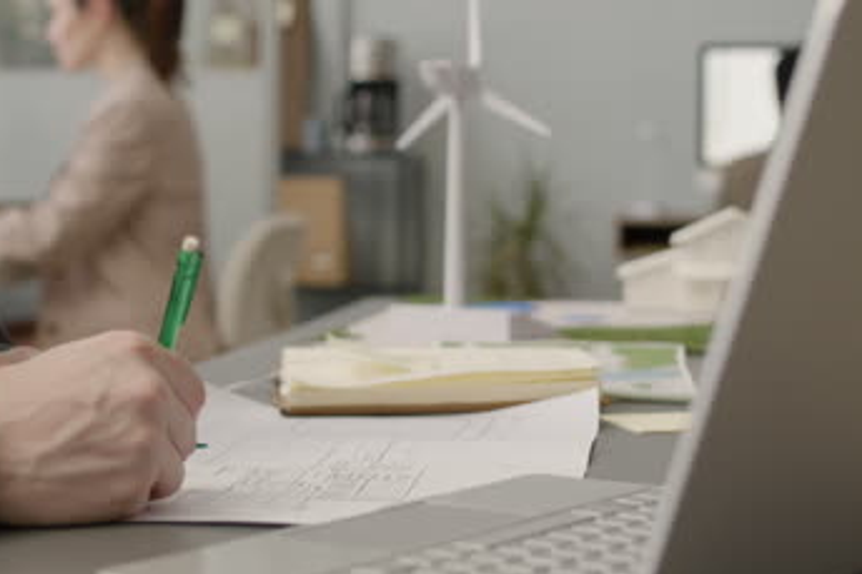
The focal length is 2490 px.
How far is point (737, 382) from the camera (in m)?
0.90
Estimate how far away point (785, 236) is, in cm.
89.5
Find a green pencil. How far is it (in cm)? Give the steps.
Pixel: (181, 292)
Endpoints: (166, 347), (196, 239)
Size in the image = √((196 - 166)² + (347 - 239)²) = 112 px
Real size ≈ 6.0 cm
Depth = focal length · real size / size in the image = 2490 · 6.0 / 112 = 133.4 cm
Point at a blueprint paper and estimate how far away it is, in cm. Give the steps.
Pixel: (364, 459)
Endpoints: (139, 520), (595, 434)
Size in the image = √((595 - 139)² + (520 - 434)²) = 464 px
Real size ≈ 24.9 cm
Depth = focal length · real size / size in the image = 2490 · 24.9 / 464 = 133.6 cm
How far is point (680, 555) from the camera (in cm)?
90.6
